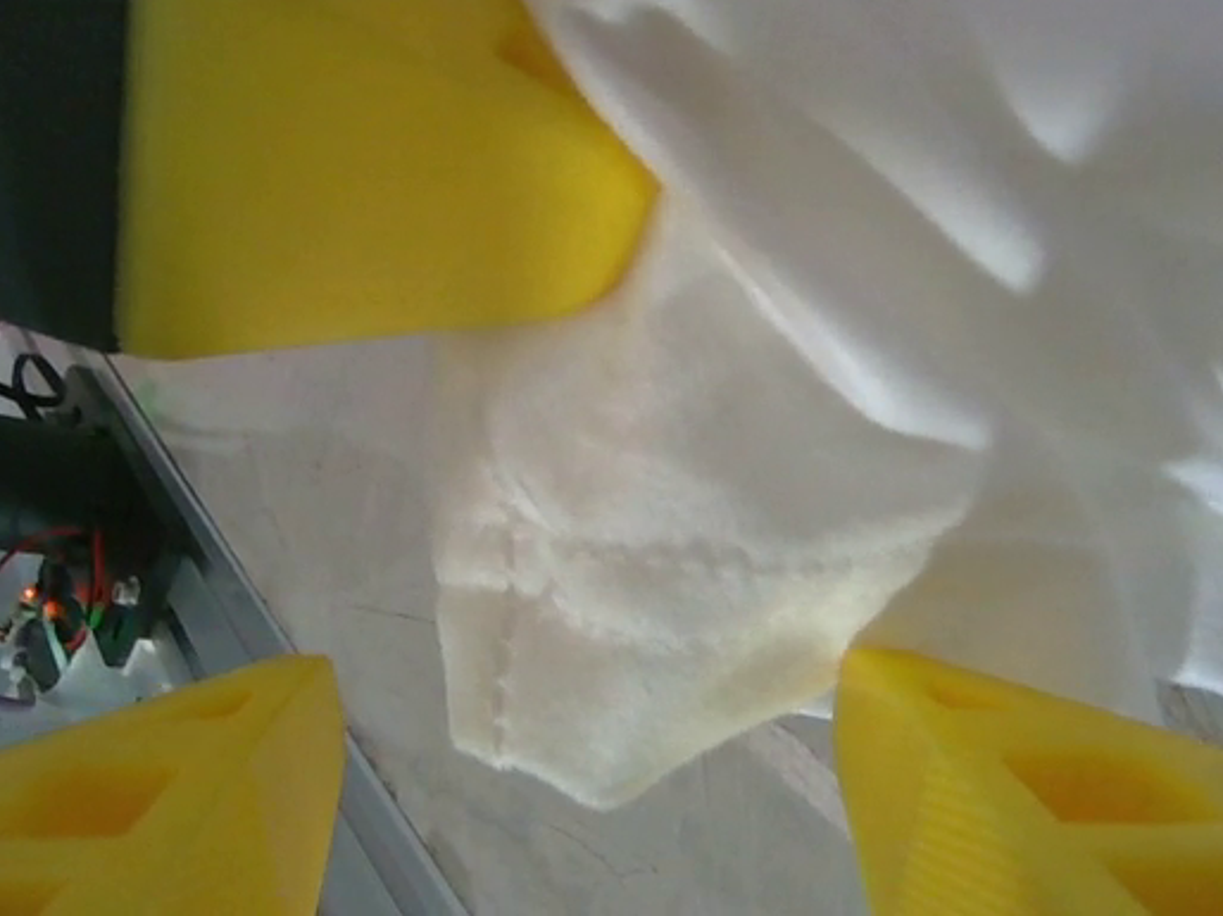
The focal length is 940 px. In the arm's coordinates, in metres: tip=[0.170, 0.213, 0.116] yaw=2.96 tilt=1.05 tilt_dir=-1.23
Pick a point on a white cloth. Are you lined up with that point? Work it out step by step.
White cloth: at (741, 465)
Where the gripper would land if it went straight down: (978, 712)
Gap right in the picture ≈ 0.024 m, ignoring height (the point only appears left of the landing spot because of the viewpoint)
Gap up in the picture ≈ 0.019 m
Picture right, in the arm's axes = (cos(yaw), sin(yaw)) = (cos(2.96), sin(2.96)) = (-0.984, 0.181)
Picture up, in the arm's axes = (-sin(yaw), cos(yaw)) = (-0.181, -0.984)
Move = gap right × picture right + gap up × picture up = 0.024 × (-0.984, 0.181) + 0.019 × (-0.181, -0.984) = (-0.027, -0.014) m
New position = tip + move = (0.170, 0.213) + (-0.027, -0.014) = (0.143, 0.199) m
Distance to move = √((-0.027)² + (-0.014)²) = 0.030 m
Lined up (within 0.02 m)? 0.030 ≥ 0.02, so no
